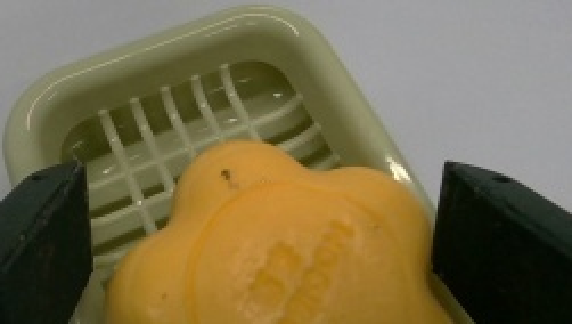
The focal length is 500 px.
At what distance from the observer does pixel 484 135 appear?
0.537ft

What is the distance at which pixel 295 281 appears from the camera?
87 millimetres

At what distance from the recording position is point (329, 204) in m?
0.09

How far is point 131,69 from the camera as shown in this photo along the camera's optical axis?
120mm

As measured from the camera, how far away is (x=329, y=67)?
12.7 centimetres

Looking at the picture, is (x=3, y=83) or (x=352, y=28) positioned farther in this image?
(x=352, y=28)

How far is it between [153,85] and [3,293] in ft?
0.25

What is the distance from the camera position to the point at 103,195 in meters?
0.12

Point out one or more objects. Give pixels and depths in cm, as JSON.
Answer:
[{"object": "orange flower-shaped soap", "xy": [286, 302], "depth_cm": 8.6}, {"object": "pale green soap dish", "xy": [183, 62], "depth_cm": 12.6}]

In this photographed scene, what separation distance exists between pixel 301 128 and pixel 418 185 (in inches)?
1.33

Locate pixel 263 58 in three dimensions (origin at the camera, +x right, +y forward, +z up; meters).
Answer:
(-0.007, 0.135, 0.028)

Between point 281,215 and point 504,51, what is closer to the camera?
point 281,215

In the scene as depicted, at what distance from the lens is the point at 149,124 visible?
0.426 feet

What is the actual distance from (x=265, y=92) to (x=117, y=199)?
0.05 m

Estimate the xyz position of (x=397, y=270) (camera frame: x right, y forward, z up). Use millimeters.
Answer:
(19, 92, -19)

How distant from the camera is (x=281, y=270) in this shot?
0.287 ft

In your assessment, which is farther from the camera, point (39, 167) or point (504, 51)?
point (504, 51)
